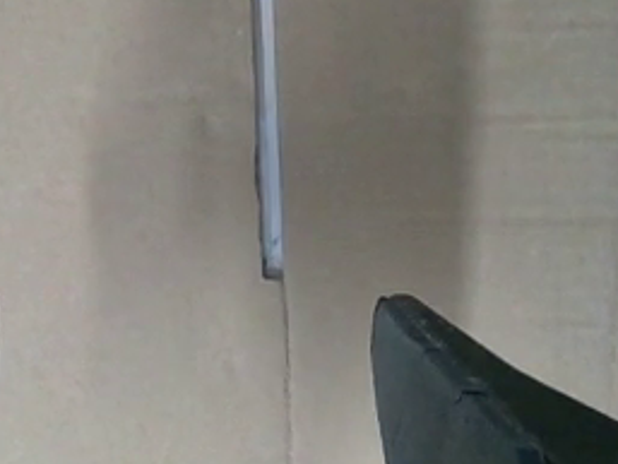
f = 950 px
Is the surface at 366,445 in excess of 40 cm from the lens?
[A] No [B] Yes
[A]
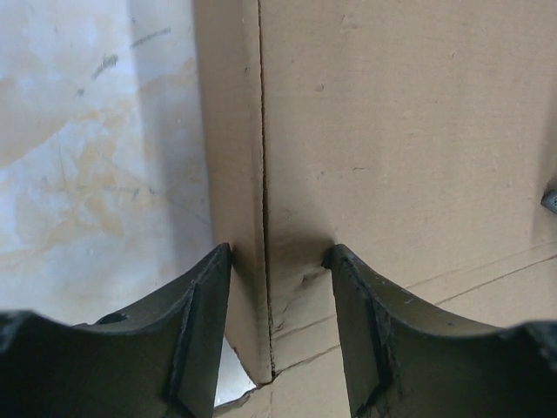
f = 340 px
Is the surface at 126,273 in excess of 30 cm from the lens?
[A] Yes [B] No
[B]
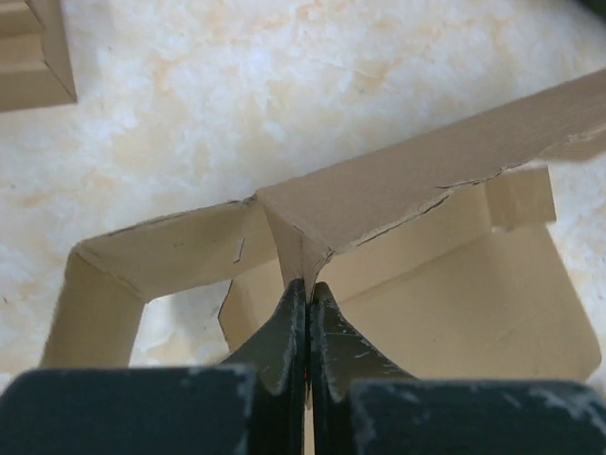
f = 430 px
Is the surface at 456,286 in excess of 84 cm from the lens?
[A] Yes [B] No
[B]
